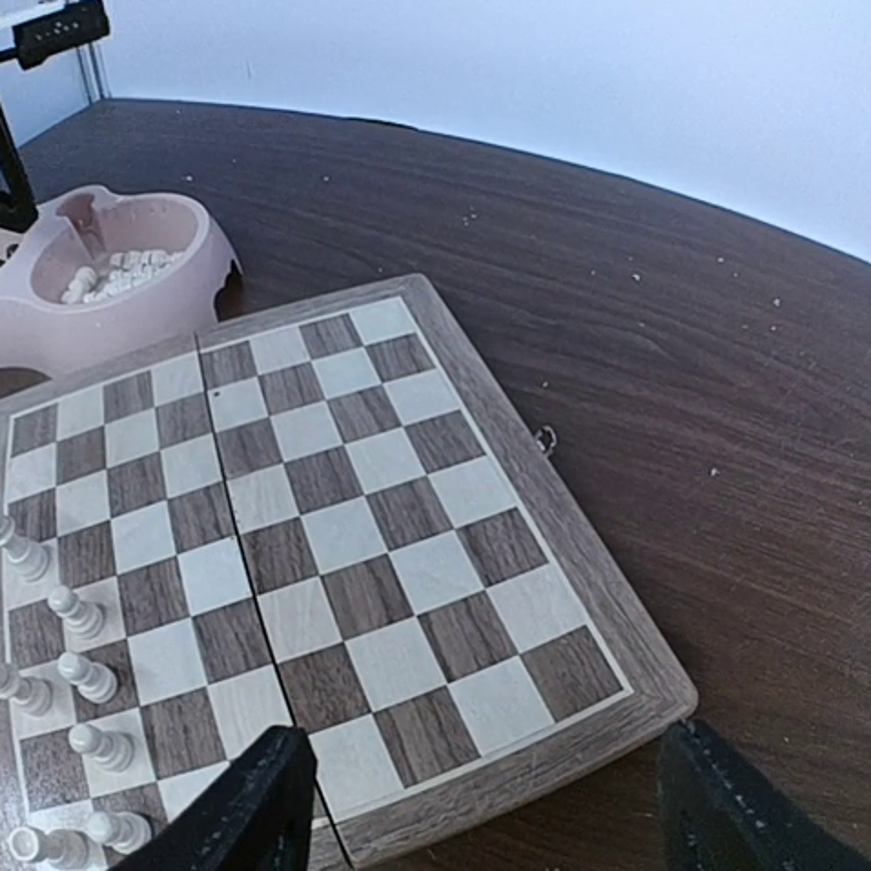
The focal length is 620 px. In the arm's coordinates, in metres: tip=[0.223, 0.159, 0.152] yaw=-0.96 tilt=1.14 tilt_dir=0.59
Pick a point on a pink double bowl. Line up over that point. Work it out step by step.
Pink double bowl: pixel (13, 323)
Where the gripper would land: (472, 822)
Error right in the image ≈ -0.300 m
Error up in the image ≈ 0.244 m
Image right, in the arm's axes = (cos(yaw), sin(yaw)) = (cos(-0.96), sin(-0.96)) = (0.574, -0.819)
Image up, in the arm's axes = (-sin(yaw), cos(yaw)) = (0.819, 0.574)
Move = error right × image right + error up × image up = -0.300 × (0.574, -0.819) + 0.244 × (0.819, 0.574) = (0.028, 0.386) m
New position = tip + move = (0.223, 0.159) + (0.028, 0.386) = (0.251, 0.545) m
Length of the move = √(0.028² + 0.386²) = 0.387 m
Already lined up (within 0.02 m)? 0.387 ≥ 0.02, so no
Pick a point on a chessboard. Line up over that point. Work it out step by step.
Chessboard: pixel (319, 532)
Where the gripper would land: (472, 822)
Error right in the image ≈ -0.066 m
Error up in the image ≈ 0.116 m
Image right, in the arm's axes = (cos(yaw), sin(yaw)) = (cos(-0.96), sin(-0.96)) = (0.574, -0.819)
Image up, in the arm's axes = (-sin(yaw), cos(yaw)) = (0.819, 0.574)
Move = error right × image right + error up × image up = -0.066 × (0.574, -0.819) + 0.116 × (0.819, 0.574) = (0.057, 0.121) m
New position = tip + move = (0.223, 0.159) + (0.057, 0.121) = (0.280, 0.280) m
Length of the move = √(0.057² + 0.121²) = 0.134 m
Already lined up (within 0.02 m)? 0.134 ≥ 0.02, so no
